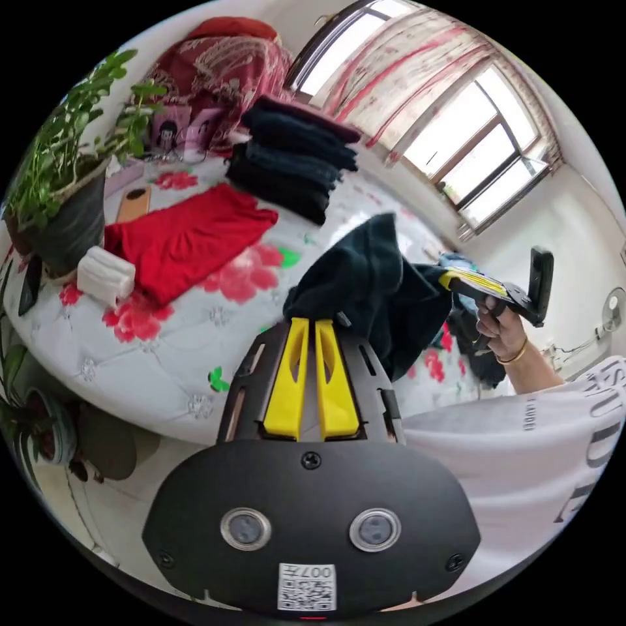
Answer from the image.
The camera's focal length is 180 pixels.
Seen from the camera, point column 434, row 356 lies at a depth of 57 cm.
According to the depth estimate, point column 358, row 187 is 114 cm from the camera.
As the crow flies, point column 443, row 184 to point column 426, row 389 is 253 cm.
